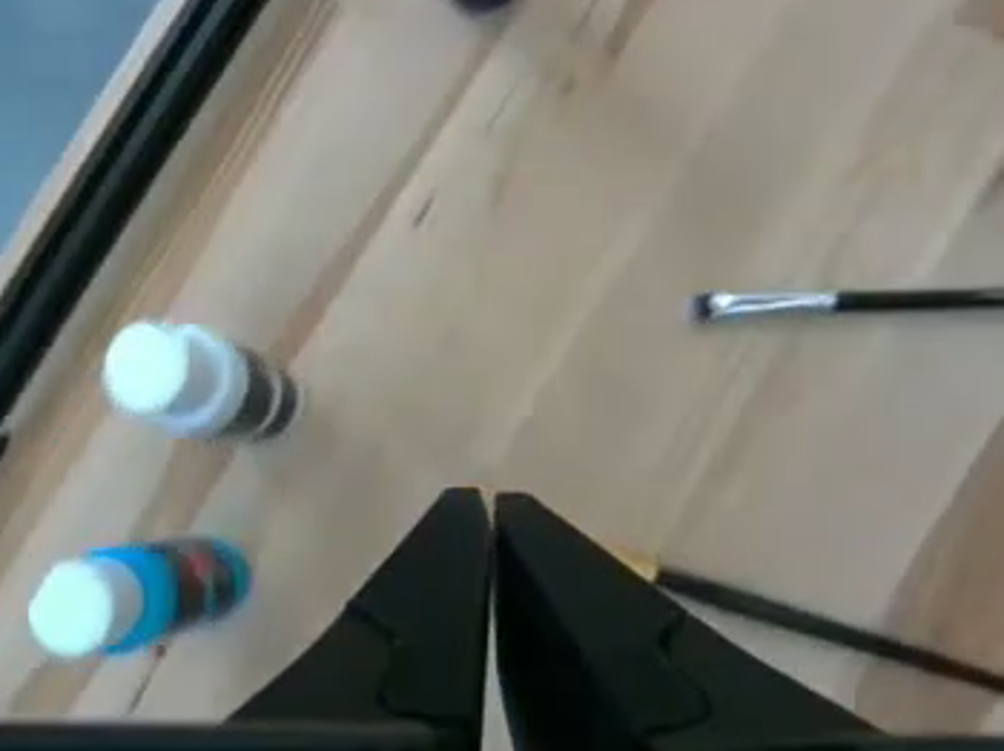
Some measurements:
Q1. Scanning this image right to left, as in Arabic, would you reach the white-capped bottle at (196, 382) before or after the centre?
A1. after

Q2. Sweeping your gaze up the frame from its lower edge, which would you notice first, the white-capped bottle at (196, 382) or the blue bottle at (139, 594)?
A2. the blue bottle

